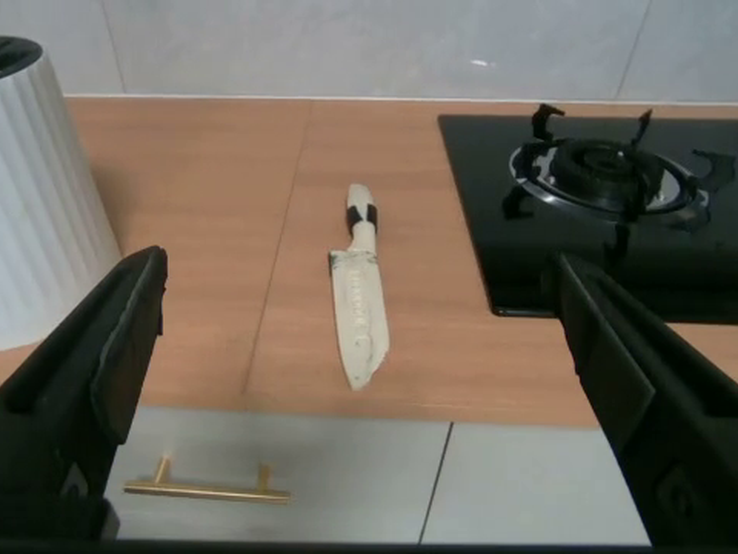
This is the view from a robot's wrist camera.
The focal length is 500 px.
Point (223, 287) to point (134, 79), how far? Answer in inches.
22.0
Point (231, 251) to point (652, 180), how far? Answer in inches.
18.8
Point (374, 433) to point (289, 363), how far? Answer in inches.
3.2
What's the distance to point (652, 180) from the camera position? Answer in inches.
23.6
